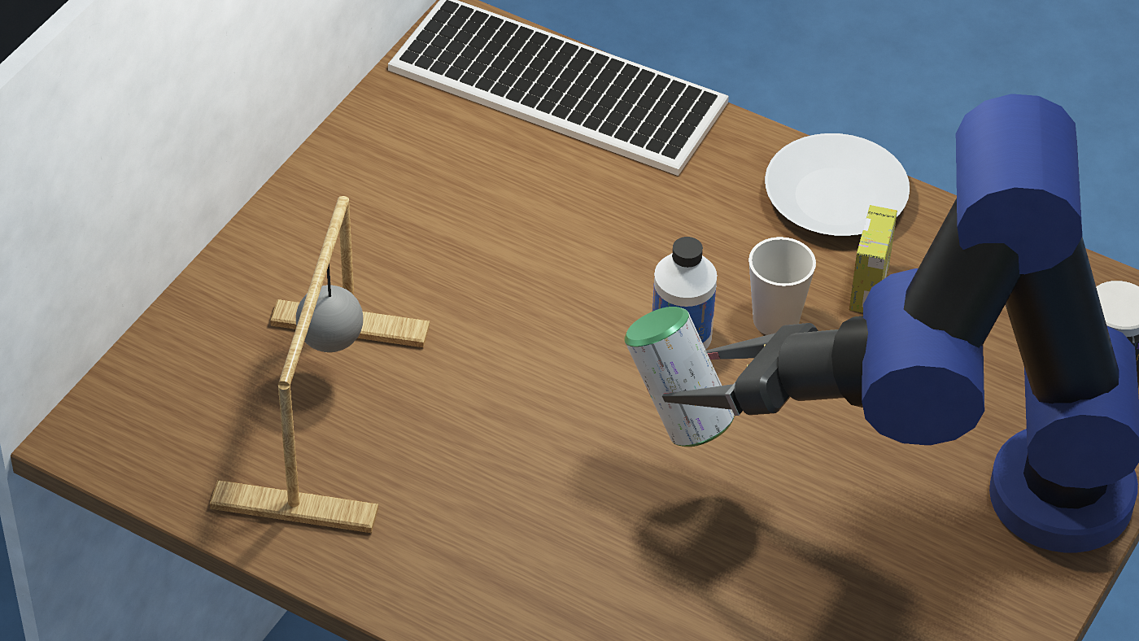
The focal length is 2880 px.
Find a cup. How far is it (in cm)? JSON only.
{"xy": [779, 282], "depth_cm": 296.7}
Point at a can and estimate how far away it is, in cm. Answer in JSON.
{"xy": [677, 369], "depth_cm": 269.7}
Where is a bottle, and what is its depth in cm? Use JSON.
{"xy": [687, 285], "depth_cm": 286.7}
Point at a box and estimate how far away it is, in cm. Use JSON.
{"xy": [872, 254], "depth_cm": 292.2}
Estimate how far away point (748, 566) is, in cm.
275.9
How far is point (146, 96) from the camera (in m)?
2.793
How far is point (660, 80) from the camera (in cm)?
319.0
